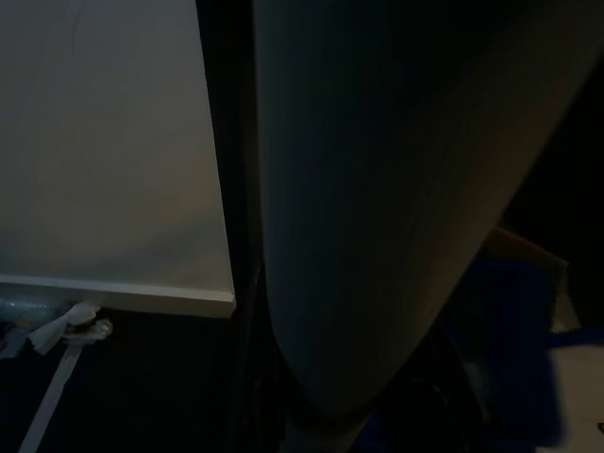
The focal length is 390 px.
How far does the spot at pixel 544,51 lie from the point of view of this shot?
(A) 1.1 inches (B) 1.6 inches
(B)

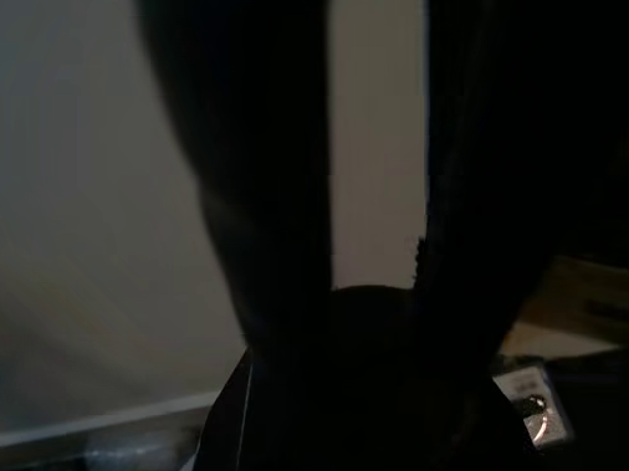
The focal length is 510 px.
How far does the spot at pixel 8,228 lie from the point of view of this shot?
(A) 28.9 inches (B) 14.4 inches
(B)

